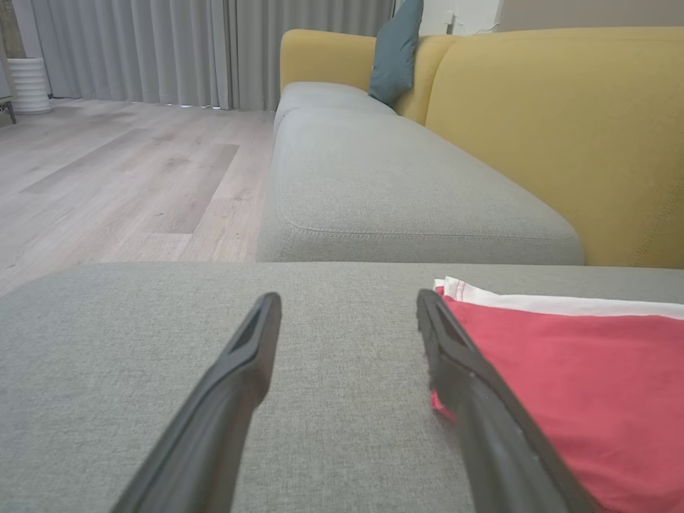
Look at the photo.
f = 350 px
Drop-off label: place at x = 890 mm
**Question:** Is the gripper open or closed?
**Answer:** The gripper is open.

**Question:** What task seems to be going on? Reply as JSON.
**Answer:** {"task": "handling a folded cloth", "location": "sofa"}

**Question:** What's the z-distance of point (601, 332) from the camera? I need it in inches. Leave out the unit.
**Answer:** 9.9

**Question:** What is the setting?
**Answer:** It is an indoor room with a sofa, a wood-look floor and curtains.

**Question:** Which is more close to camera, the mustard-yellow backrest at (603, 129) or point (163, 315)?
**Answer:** point (163, 315)

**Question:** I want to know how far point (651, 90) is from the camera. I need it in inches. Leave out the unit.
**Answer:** 21.2

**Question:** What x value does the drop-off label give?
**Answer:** 890 mm

